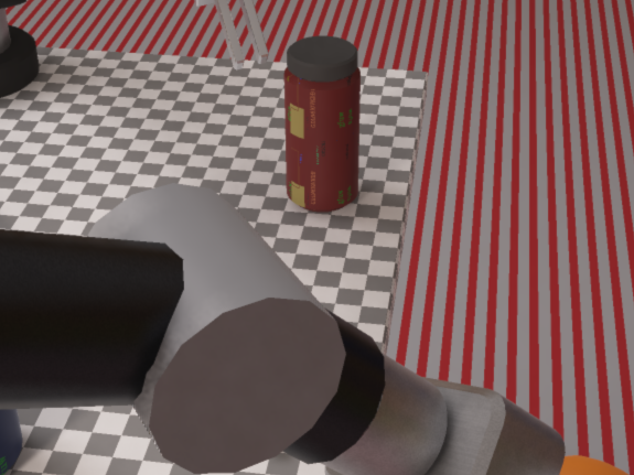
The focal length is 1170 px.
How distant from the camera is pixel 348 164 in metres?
0.95

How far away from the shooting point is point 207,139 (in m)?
1.08

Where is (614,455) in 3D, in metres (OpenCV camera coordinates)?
(0.458, 0.336, 1.803)

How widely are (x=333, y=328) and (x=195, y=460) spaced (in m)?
0.07

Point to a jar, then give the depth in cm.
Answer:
(322, 122), 92.1 cm

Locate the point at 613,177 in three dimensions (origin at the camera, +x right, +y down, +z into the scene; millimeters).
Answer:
(626, -126, 2469)

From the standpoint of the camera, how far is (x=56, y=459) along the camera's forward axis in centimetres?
74.3

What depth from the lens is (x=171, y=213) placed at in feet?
1.39

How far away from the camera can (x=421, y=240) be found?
7.480 ft

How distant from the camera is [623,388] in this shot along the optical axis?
192.8cm

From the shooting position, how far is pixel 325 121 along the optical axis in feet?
3.02

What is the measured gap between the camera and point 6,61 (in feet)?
3.72
